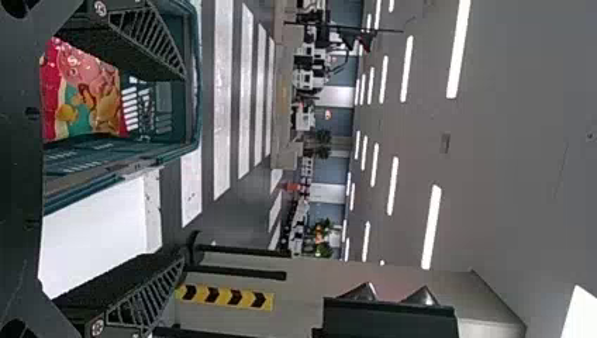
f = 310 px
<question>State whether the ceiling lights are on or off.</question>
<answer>on</answer>
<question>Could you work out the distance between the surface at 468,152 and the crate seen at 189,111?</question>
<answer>roughly 3.53 meters</answer>
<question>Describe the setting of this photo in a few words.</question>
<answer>a large indoor workspace</answer>
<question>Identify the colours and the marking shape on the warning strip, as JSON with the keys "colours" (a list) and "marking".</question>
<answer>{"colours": ["yellow", "black"], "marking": "chevrons"}</answer>
